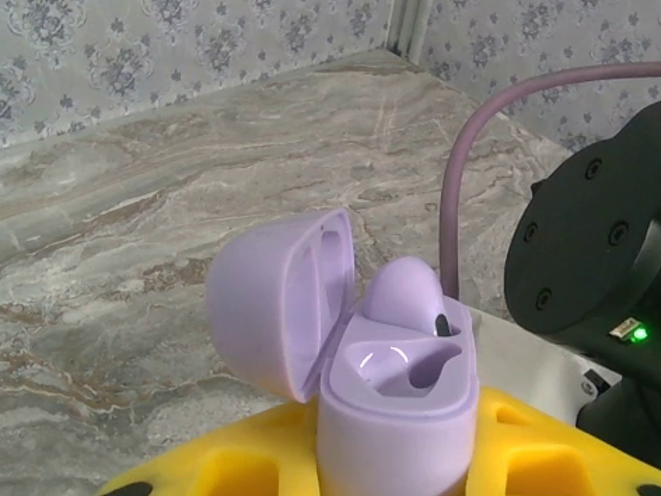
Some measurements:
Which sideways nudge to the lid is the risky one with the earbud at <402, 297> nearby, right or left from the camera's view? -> right
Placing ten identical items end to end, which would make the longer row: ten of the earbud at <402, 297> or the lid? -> the lid
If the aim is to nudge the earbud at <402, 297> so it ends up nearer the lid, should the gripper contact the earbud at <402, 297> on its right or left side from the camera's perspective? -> right
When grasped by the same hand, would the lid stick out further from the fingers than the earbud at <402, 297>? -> yes
